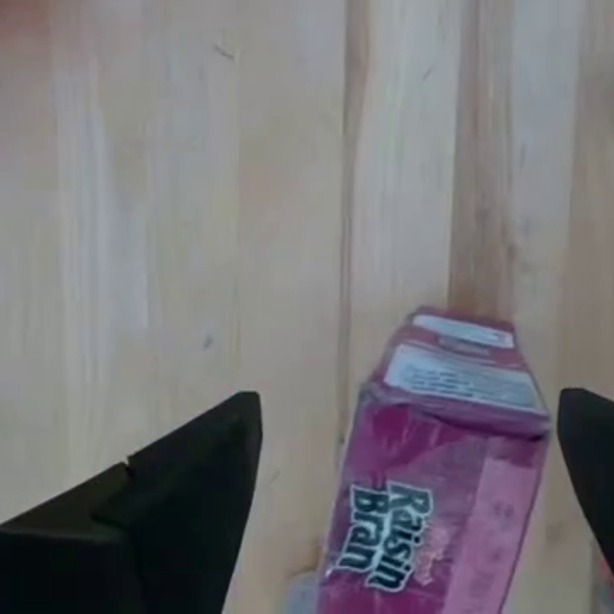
What would it take, sideways and vertically, for the arm to point at the pink carton at <440, 459>?
Answer: right 0.9 cm, then down 1.7 cm
How far should the end effector advance along its axis to be level with the pink carton at <440, 459>?
Answer: about 0.8 cm
